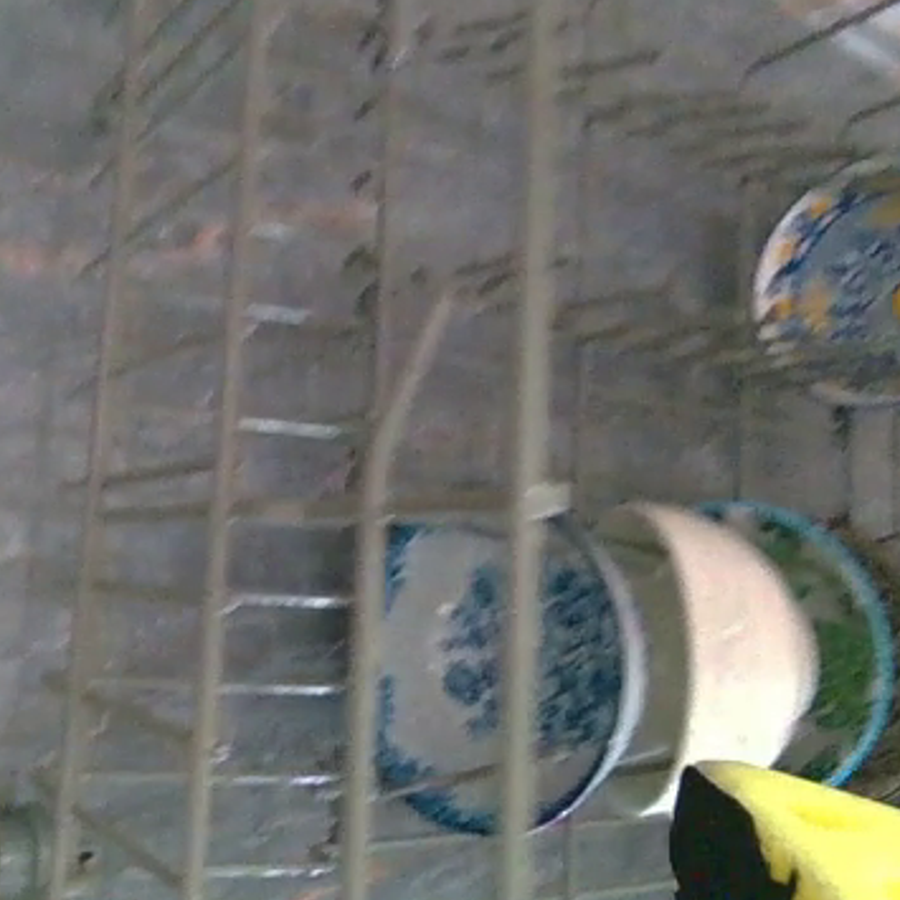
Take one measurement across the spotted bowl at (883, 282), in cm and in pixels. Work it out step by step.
True size ≈ 12.1 cm
Opposite edges: (882, 404), (898, 156)
Size in pixels = √((898 - 882)² + (404 - 156)²) = 249 px
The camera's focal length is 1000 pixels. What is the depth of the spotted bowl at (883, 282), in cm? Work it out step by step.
Depth = focal length · true size / size in pixels = 1000 · 12.1 / 249 = 48.6 cm
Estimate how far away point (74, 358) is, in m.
0.355
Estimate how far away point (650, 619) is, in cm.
33.6
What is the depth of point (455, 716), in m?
0.381
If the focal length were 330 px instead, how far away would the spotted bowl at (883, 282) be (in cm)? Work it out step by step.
Depth = focal length · true size / size in pixels = 330 · 12.1 / 249 = 16.0 cm
